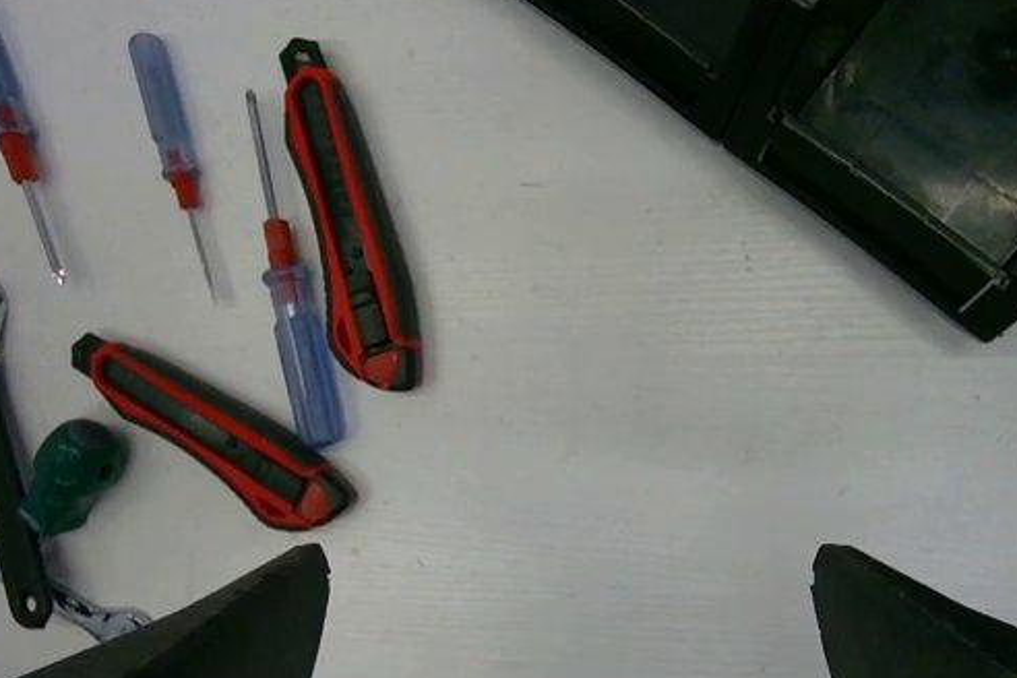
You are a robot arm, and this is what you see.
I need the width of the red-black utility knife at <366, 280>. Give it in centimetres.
about 3.2 cm
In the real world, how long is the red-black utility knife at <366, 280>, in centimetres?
about 15.3 cm
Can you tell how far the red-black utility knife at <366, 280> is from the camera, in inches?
about 13.5 in
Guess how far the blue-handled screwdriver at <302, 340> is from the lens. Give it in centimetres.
about 36.3 cm
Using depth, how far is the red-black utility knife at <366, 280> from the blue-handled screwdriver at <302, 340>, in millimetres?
about 45 mm
